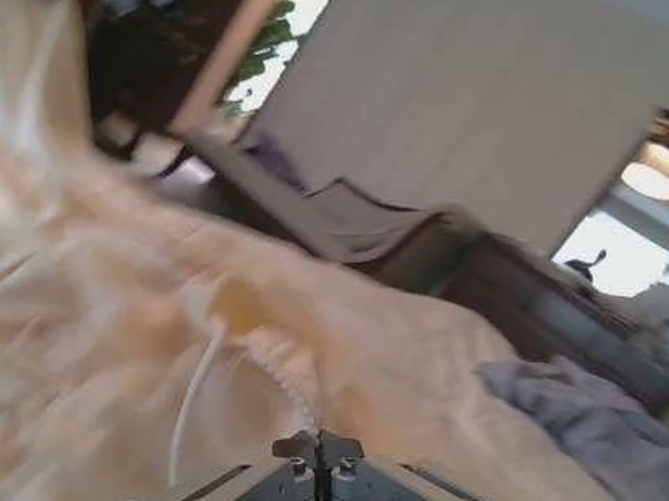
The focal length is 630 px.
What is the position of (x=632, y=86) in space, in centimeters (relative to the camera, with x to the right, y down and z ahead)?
(158.7, -87.3, 359.4)

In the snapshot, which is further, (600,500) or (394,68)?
(394,68)

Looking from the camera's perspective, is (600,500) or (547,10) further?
(547,10)

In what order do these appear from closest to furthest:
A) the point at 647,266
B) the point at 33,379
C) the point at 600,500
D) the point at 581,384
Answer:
the point at 33,379 → the point at 600,500 → the point at 581,384 → the point at 647,266

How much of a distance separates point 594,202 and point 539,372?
259.2 centimetres

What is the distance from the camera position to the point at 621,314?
3012 millimetres

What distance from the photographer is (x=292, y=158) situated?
455.7cm

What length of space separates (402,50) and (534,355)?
2.26 metres

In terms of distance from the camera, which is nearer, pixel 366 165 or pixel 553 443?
pixel 553 443

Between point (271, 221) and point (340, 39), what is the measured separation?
1675 mm

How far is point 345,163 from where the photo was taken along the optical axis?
4.34 metres

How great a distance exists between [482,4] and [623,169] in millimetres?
1384

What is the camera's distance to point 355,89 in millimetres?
4418

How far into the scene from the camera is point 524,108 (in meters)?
3.85

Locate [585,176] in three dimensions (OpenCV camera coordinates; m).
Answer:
(1.364, -0.398, 3.609)

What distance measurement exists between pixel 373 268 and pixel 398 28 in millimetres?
1913

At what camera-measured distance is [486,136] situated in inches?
154.62

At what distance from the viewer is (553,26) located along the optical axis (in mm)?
3858

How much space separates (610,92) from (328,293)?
3.26 meters

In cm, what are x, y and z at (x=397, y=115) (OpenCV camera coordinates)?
(39.8, -87.2, 423.3)

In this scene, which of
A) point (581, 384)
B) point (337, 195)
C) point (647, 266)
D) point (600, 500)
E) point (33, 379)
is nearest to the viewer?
point (33, 379)

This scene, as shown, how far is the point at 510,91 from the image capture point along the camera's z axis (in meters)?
3.91

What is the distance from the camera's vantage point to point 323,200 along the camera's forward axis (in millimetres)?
4232
